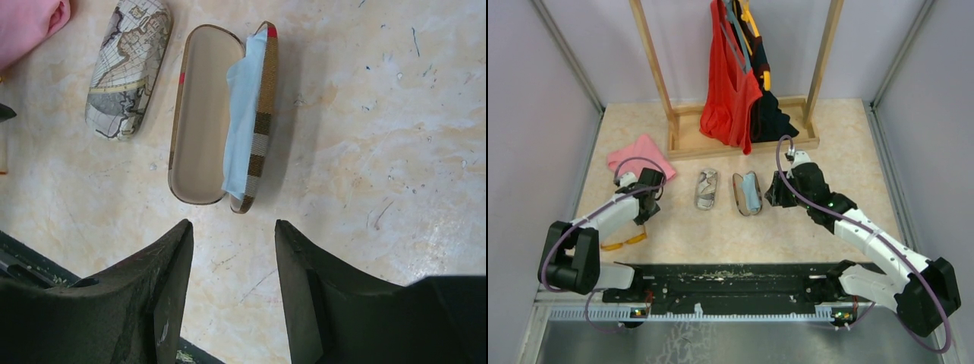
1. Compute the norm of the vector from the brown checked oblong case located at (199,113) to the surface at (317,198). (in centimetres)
13 cm
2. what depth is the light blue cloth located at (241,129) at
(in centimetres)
25 cm
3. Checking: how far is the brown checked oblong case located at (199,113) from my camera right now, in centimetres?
28 cm
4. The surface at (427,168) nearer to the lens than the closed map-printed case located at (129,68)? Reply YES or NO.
YES
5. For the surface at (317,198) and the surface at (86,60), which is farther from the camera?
The surface at (86,60)
